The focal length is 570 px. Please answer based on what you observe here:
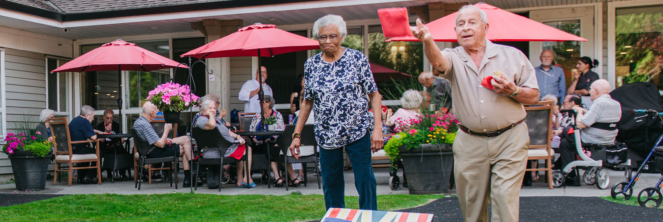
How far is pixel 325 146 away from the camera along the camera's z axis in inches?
145

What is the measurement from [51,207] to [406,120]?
3.79m

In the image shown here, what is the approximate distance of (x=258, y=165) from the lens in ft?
23.6

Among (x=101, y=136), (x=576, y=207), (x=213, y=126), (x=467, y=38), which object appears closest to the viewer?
(x=467, y=38)

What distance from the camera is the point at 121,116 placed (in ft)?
35.7

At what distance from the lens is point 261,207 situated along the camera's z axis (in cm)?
529

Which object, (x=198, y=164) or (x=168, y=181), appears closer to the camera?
(x=198, y=164)

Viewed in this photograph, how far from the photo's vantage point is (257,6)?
8.98 metres

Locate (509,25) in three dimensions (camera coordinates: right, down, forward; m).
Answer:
(2.07, -1.00, 6.64)

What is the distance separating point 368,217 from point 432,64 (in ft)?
2.88

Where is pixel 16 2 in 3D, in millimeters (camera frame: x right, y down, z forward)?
(-5044, -1745, 9125)

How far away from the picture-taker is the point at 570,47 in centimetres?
889

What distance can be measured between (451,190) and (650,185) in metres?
2.24

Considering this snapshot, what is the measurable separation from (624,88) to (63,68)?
8.28 m

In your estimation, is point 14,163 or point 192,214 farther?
point 14,163

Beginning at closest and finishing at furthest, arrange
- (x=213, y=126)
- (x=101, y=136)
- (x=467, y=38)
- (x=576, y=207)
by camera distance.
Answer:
(x=467, y=38)
(x=576, y=207)
(x=213, y=126)
(x=101, y=136)

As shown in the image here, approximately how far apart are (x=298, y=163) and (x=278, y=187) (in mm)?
438

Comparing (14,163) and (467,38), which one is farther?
(14,163)

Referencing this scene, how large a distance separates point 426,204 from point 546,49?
4836 millimetres

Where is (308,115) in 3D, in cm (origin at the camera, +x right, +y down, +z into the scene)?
(-16, 3, 393)

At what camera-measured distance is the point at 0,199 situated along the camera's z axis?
22.4ft

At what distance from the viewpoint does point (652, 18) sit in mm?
8477

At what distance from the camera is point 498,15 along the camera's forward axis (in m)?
6.82
